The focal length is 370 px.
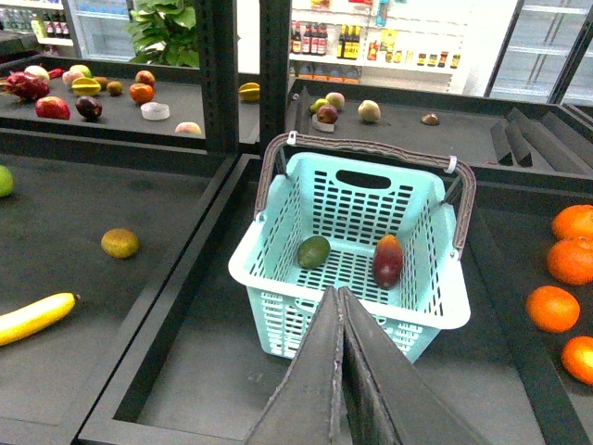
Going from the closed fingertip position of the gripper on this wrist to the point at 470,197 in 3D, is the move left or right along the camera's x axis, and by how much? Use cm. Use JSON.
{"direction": "right", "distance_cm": 21.7}

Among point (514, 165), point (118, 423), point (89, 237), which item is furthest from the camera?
point (514, 165)

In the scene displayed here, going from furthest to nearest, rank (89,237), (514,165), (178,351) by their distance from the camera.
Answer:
(514,165) > (89,237) > (178,351)

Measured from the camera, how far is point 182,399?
51.5cm

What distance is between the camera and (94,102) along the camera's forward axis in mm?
1291

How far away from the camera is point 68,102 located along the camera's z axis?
1.421 metres

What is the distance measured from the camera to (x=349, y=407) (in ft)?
0.279

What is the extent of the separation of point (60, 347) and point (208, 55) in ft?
2.217

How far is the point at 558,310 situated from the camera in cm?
62.2

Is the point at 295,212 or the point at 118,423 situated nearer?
the point at 118,423

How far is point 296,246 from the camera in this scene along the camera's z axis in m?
0.756

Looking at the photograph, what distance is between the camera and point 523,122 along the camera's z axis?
1468 mm

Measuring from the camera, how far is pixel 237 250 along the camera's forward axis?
486 millimetres

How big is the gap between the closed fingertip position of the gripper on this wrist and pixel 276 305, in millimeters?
385

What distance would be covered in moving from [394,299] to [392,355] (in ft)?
2.091

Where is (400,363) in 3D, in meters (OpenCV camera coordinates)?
(0.020, 0.026, 0.072)

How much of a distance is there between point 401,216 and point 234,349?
1.338ft

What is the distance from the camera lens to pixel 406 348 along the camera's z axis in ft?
1.546

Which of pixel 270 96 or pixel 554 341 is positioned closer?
pixel 554 341

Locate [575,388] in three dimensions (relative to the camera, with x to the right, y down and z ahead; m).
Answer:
(0.430, 0.248, 0.565)

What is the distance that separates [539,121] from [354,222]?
1.330 meters

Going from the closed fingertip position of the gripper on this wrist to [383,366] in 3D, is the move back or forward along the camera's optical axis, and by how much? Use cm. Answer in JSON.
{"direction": "back", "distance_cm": 3.1}

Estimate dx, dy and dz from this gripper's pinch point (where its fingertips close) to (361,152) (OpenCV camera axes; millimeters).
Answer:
(82, -125, 412)

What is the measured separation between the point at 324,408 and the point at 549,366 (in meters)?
0.618

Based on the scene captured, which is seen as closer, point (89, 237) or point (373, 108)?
point (89, 237)

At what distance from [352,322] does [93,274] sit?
0.735 m

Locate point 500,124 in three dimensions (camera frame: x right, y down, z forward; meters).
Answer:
(0.788, -0.396, 1.415)
